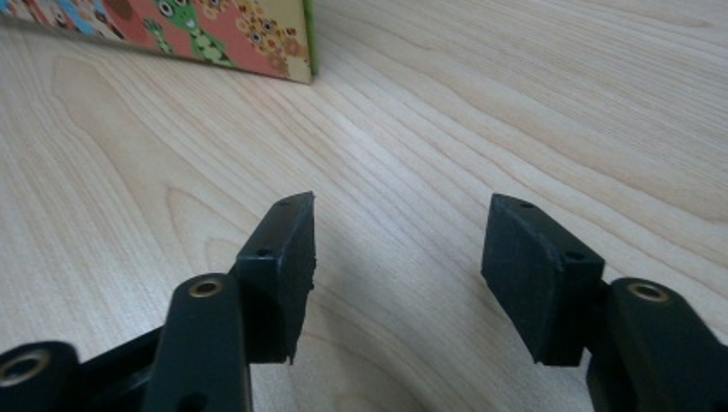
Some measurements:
Q1. Is the surface at (x=31, y=105) less than 100mm out from the lens?
A1. no

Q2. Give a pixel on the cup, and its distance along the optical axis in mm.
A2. I'd need a view that shows the cup, and this one doesn't.

Q3. Locate the book and estimate the distance from the camera (mm).
A3. (x=213, y=40), 170mm

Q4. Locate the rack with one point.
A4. No rack in view, so I can't say.

Q5. For this image, determine the depth of the surface at (x=308, y=66). Reply in plain English.
A5. 163mm or so.

